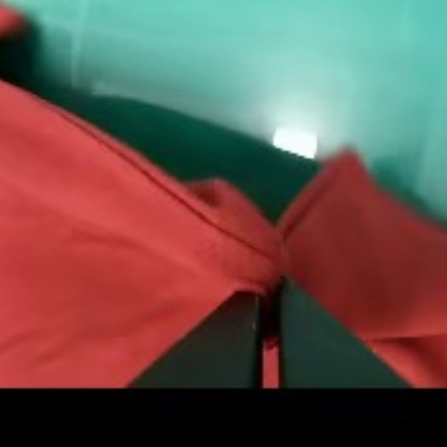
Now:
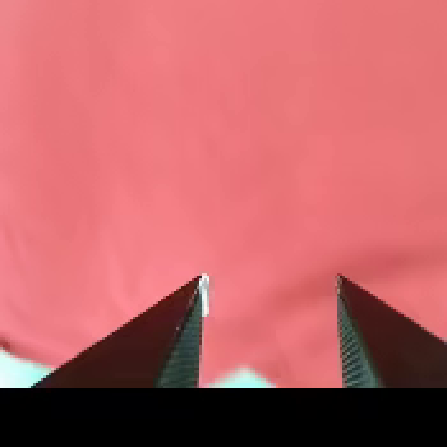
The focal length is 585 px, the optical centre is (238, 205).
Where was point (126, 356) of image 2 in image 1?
on the gripper
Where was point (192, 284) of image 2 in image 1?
on the gripper
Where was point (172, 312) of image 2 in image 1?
on the gripper
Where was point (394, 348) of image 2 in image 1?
on the gripper
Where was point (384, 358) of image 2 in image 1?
on the gripper
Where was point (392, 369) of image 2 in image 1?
on the gripper
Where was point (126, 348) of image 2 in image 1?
on the gripper
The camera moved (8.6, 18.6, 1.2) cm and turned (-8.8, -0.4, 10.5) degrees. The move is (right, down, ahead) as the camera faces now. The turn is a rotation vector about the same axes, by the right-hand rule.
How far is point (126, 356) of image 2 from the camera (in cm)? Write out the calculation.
In image 1: it moves with the camera, so can't triangulate
Estimated depth ≈ 11.5 cm
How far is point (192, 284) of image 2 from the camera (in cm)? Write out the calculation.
In image 1: it moves with the camera, so can't triangulate
Estimated depth ≈ 15.8 cm
